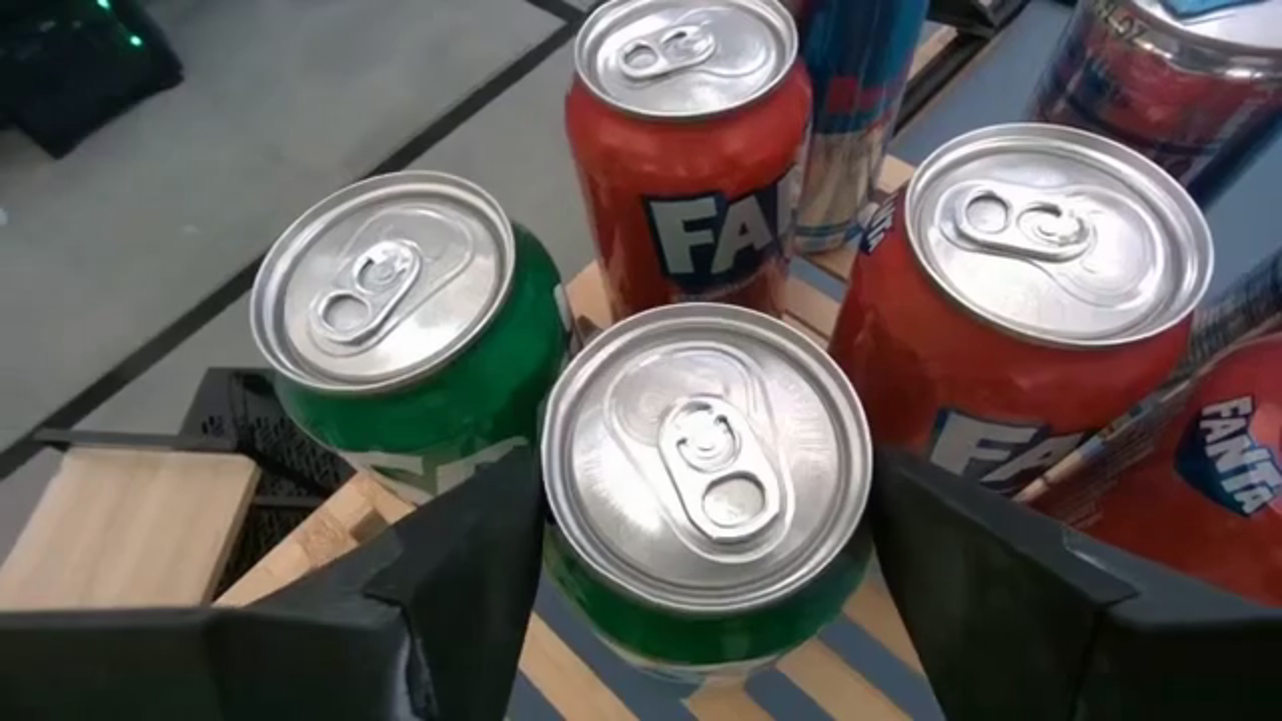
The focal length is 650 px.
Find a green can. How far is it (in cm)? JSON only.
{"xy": [411, 311], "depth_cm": 11.8}
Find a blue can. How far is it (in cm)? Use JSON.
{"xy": [838, 199], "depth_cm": 24.7}
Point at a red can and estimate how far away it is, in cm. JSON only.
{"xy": [1030, 279], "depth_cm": 11.2}
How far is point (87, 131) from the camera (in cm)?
161.3
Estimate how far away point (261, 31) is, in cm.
180.2
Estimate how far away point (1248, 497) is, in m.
0.10
